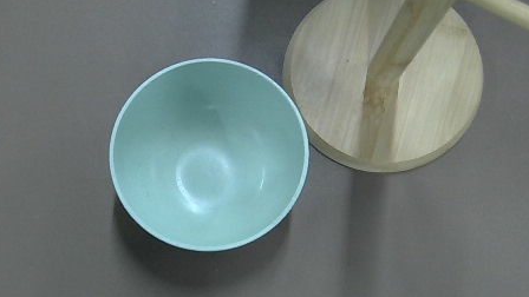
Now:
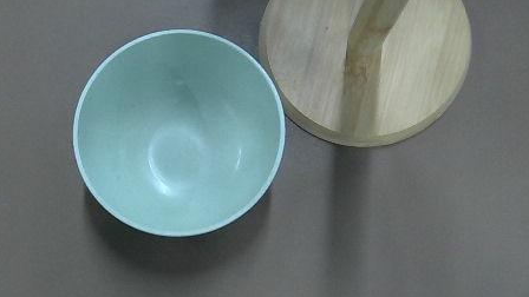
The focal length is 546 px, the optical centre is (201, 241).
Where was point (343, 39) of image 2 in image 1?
[362, 71]
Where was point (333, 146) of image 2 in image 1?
[351, 171]
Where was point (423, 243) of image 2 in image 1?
[434, 265]
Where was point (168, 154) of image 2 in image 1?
[195, 174]
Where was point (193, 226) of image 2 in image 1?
[217, 242]
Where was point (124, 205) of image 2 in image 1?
[154, 220]
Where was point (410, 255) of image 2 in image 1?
[422, 276]
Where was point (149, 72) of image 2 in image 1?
[181, 96]
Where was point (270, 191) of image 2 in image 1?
[291, 212]
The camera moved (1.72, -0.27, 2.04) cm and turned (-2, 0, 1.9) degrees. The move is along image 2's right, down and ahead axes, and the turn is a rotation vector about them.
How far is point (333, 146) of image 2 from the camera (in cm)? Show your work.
In image 1: (351, 171)
Lens distortion: small
Corrected for the turn = (351, 171) rotated by (2, 0, -1.9) degrees = (349, 147)
Parallax in x = 349 - 333 = 16 px
Pixels from centre = 349 - 201 = 148 px
Depth = (focal length * move right - pixels from centre * move ahead) / parallax = (546 * 1.72 - 148 * 2.04) / 16 = (939.12 - 301.92) / 16 = 637.2 / 16 = 39.8 cm
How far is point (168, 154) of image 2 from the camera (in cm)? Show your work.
In image 1: (195, 174)
Lens distortion: small
Corrected for the turn = (195, 174) rotated by (2, 0, -1.9) degrees = (192, 155)
Parallax in x = 192 - 168 = 24 px
Pixels from centre = 192 - 201 = -9 px
Depth = (focal length * move right - pixels from centre * move ahead) / parallax = (546 * 1.72 - (-9) * 2.04) / 24 = (939.12 - (-18.36)) / 24 = 957.48 / 24 = 39.9 cm
